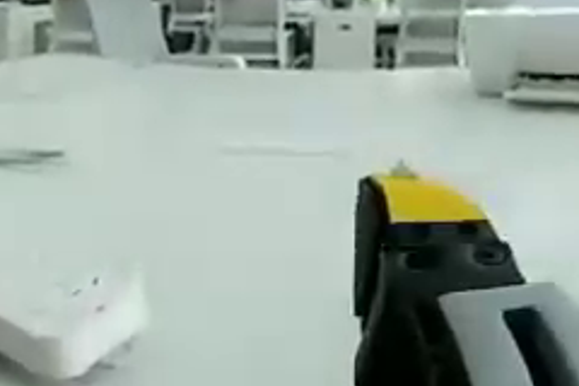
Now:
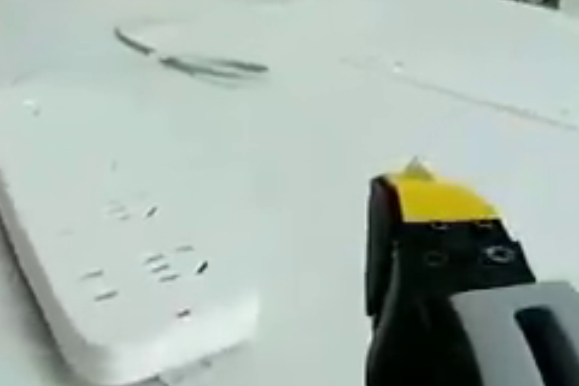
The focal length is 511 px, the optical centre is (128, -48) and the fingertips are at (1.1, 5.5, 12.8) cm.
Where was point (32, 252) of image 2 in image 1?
out of view
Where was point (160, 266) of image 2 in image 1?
[63, 288]
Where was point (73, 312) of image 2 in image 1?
[12, 316]
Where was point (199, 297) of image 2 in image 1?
[106, 295]
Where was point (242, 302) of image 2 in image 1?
[136, 298]
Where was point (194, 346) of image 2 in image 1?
[113, 334]
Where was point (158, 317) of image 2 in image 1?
[81, 313]
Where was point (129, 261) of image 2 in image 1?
[40, 288]
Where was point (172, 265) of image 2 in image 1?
[72, 284]
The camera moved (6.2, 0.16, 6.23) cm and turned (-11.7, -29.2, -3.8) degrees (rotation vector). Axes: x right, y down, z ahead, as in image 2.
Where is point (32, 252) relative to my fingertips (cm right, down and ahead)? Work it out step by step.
Match in image 1: out of view, so can't triangulate
Depth: about 16.9 cm
Right of the camera: about -3.7 cm
Down from the camera: about 11.5 cm
Offset = (right, down, depth) - fingertips = (-3.7, 11.5, 16.9) - (1.1, 5.5, 12.8) = (-4.8, 6.0, 4.1) cm
If I closed now, would that point be between the fingertips? no
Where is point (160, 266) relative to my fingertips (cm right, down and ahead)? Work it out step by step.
Match in image 1: (63, 288)
Lens distortion: too large to triangulate
Depth: about 16.3 cm
Right of the camera: about 1.2 cm
Down from the camera: about 11.7 cm
Offset = (right, down, depth) - fingertips = (1.2, 11.7, 16.3) - (1.1, 5.5, 12.8) = (0.1, 6.2, 3.5) cm
If I closed now, would that point be between the fingertips? no
